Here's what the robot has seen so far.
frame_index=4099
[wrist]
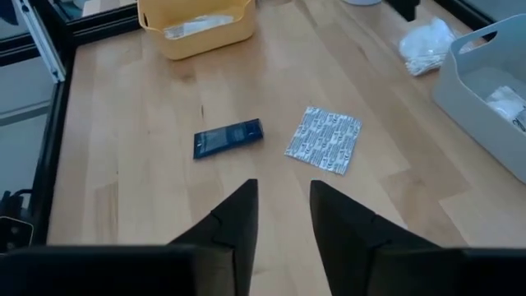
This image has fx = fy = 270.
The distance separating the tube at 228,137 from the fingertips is 26.7 centimeters.
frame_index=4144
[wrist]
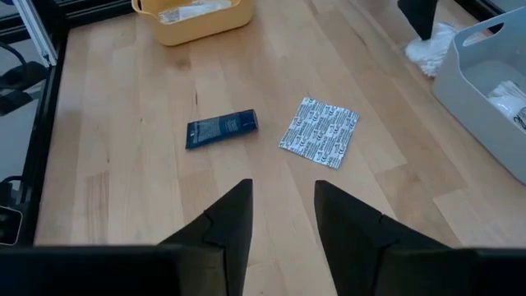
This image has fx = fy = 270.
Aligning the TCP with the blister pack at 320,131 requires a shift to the right.
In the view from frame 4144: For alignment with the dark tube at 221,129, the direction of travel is left.
